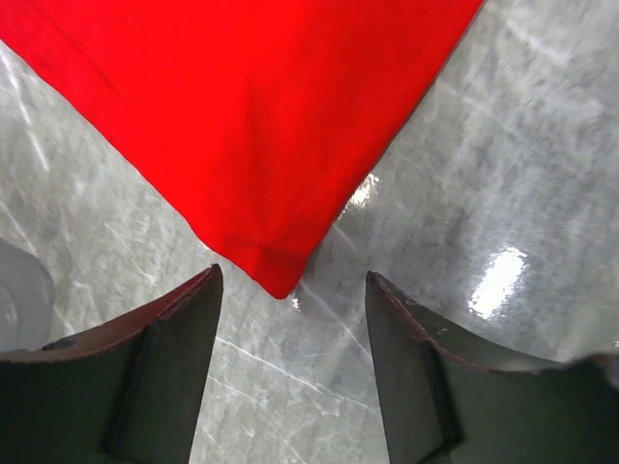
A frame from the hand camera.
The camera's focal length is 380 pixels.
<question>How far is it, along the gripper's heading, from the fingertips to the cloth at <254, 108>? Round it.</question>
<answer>approx. 7 cm</answer>
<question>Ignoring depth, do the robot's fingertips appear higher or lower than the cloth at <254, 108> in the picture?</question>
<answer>lower</answer>
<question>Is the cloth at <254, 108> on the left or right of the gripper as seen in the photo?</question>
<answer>left</answer>
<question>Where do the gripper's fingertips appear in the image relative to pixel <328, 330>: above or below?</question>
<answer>above</answer>
